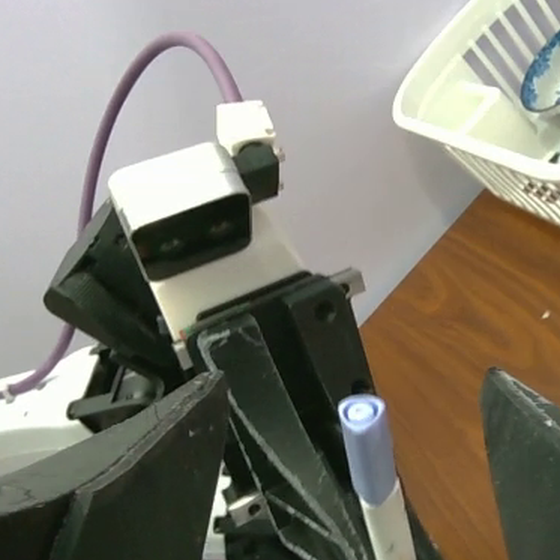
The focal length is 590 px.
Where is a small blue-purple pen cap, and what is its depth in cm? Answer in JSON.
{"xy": [364, 415], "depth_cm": 14.6}
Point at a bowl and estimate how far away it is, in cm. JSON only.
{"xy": [547, 96], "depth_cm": 65.5}
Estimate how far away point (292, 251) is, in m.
0.239
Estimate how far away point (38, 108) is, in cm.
57.0
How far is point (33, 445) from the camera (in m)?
0.358
